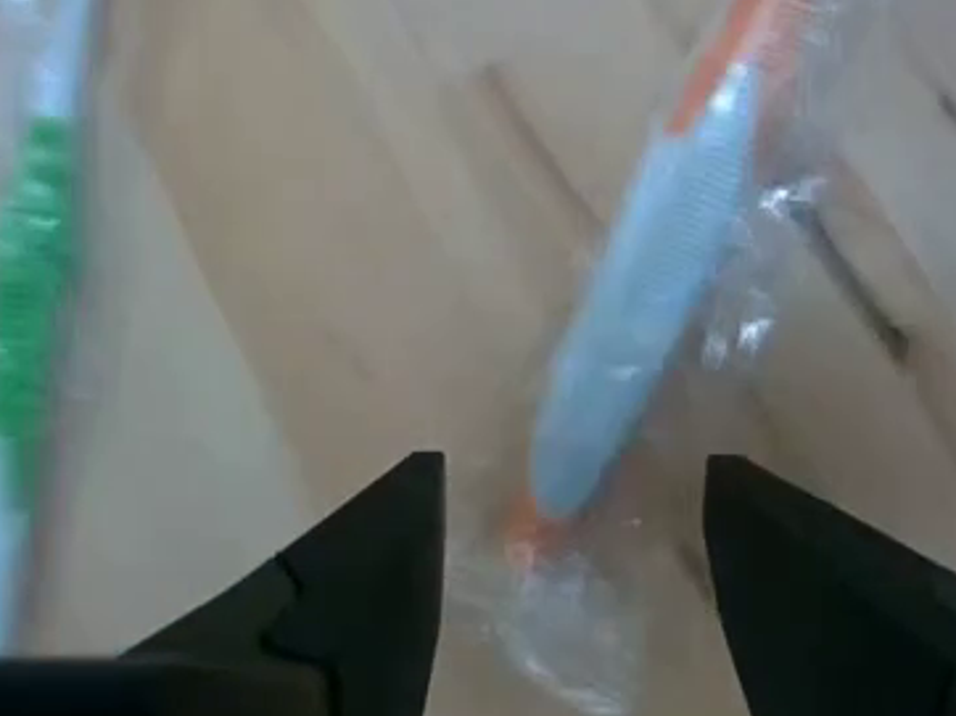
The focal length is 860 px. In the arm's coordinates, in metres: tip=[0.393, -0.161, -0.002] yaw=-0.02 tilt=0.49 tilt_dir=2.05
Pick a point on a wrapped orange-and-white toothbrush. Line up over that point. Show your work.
Wrapped orange-and-white toothbrush: pixel (666, 236)
Going straight down, the gripper lands at: (585, 481)
Gap right in the image ≈ 0.011 m
Gap up in the image ≈ 0.032 m
Image right, in the arm's axes = (cos(yaw), sin(yaw)) = (cos(-0.02), sin(-0.02)) = (1.000, -0.020)
Image up, in the arm's axes = (-sin(yaw), cos(yaw)) = (0.020, 1.000)
Move = gap right × image right + gap up × image up = 0.011 × (1.000, -0.020) + 0.032 × (0.020, 1.000) = (0.012, 0.032) m
Goal = tip + move = (0.393, -0.161) + (0.012, 0.032) = (0.405, -0.129) m
Distance to move = √(0.012² + 0.032²) = 0.034 m
Lined up already (within 0.02 m)? 0.034 ≥ 0.02, so no
